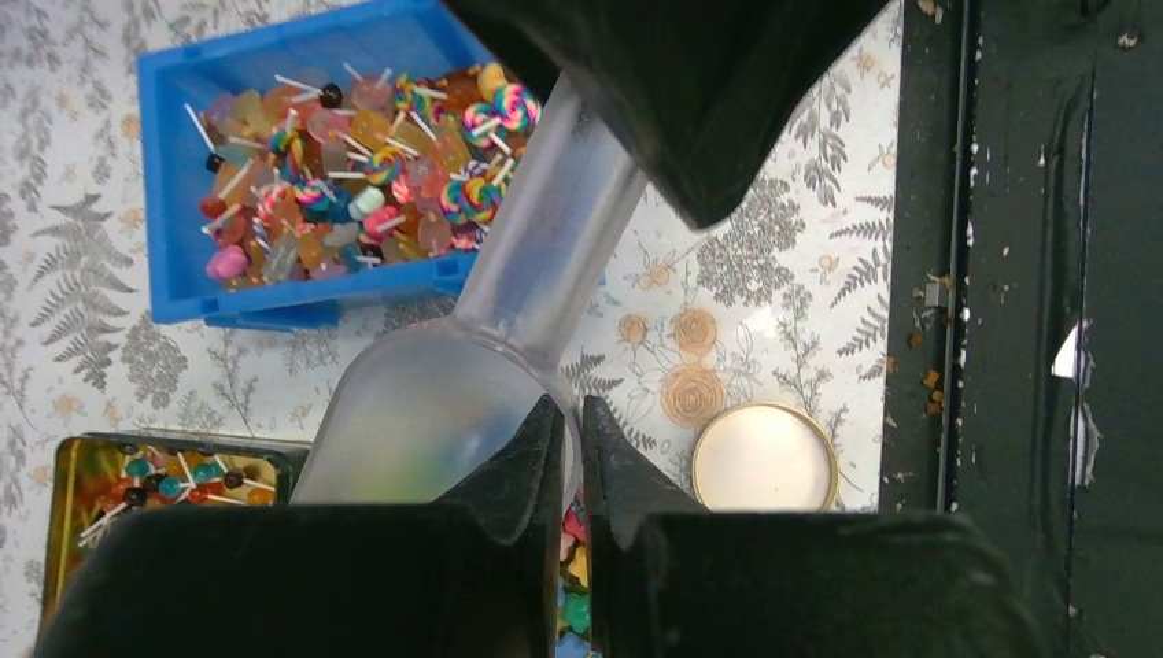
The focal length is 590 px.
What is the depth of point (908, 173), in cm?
36.9
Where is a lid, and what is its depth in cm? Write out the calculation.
Pixel: (764, 469)
Edges: (693, 457), (835, 457)
Size in the image = 835 - 693 = 142 px
Actual size ≈ 8.5 cm
Distance = focal length × actual size / size in the image = 590 × 8.5 / 142 = 35.3 cm
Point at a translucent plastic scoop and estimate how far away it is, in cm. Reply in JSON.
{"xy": [438, 391], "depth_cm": 13.2}
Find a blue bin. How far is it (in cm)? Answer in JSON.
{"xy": [405, 34], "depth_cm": 32.0}
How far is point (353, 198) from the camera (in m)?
0.360
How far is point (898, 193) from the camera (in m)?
0.368
